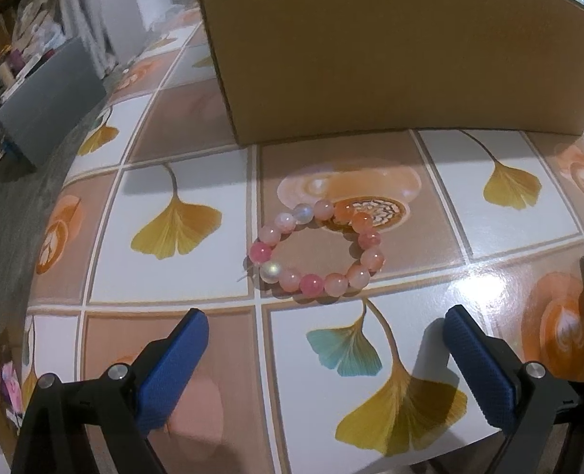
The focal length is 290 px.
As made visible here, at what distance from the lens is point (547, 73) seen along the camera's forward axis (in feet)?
0.361

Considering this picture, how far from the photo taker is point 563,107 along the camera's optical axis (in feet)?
0.434

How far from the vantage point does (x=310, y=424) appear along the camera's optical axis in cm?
9.6

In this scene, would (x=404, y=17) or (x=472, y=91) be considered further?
(x=472, y=91)

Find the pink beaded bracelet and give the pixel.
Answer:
[319, 247]

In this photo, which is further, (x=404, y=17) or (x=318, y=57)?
(x=318, y=57)

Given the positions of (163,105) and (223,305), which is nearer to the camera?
(223,305)

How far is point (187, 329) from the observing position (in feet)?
0.321

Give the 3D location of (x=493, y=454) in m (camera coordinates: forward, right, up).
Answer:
(0.075, 0.080, -0.093)

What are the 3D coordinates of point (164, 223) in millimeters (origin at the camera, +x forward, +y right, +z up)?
(149, -70, 7)

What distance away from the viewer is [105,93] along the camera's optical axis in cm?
120.0

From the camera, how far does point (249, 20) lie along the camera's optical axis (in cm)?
10.3

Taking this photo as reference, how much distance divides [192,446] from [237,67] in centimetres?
17.1

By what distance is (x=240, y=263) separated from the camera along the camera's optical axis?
0.438 feet

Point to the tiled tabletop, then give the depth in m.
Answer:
[180, 270], 0.134 m

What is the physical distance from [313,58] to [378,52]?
0.032m

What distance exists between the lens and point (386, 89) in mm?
138

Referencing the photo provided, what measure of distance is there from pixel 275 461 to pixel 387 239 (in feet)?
0.358

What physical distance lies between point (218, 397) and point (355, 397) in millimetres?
54
